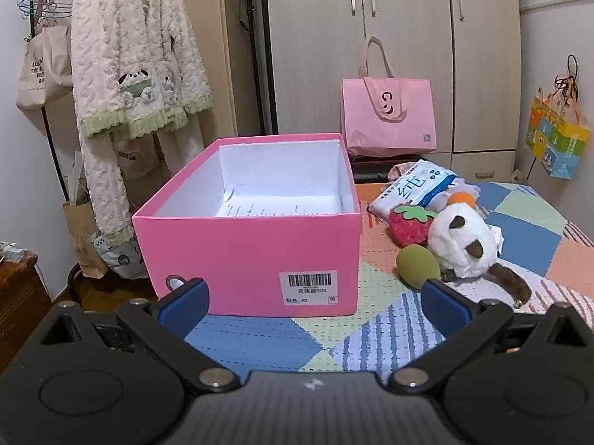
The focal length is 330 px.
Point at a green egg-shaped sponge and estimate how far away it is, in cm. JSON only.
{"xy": [417, 265], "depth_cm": 32.6}
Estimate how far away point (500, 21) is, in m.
1.027
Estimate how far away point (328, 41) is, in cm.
106.6
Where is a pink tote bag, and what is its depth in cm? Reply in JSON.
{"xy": [387, 115], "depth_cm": 106.3}
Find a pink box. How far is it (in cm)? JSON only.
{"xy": [262, 219], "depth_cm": 25.8}
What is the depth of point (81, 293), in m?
1.250
